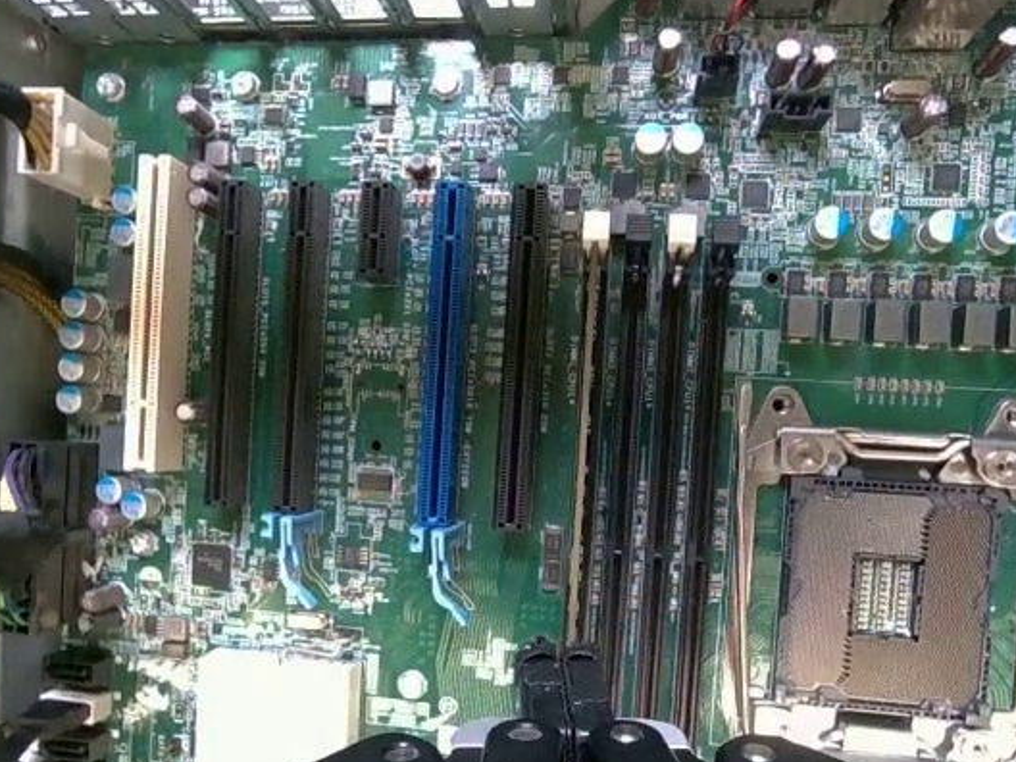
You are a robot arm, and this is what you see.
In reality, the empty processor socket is 49 millimeters wide.
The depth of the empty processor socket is 191 millimeters.
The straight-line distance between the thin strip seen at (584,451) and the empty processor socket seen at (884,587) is 85 millimeters.
